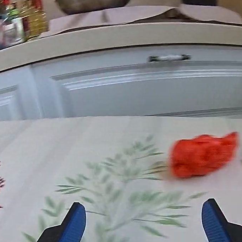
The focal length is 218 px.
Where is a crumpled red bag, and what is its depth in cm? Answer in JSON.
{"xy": [202, 154], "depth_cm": 23.9}
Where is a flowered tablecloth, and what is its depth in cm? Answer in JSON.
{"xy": [15, 154], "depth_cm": 33.6}
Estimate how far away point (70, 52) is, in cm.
51.8
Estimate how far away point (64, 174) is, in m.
0.28
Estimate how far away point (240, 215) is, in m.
0.20
